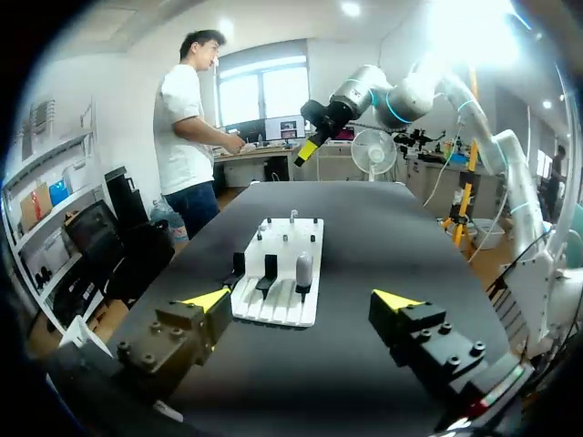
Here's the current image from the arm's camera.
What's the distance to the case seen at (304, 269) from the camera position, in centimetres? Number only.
25.9
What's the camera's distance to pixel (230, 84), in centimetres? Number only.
252.0
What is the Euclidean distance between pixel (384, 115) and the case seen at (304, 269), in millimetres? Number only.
419
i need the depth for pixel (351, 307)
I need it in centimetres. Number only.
25.5
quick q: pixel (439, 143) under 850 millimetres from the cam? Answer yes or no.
No.
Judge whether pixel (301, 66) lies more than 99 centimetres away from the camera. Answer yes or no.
Yes.
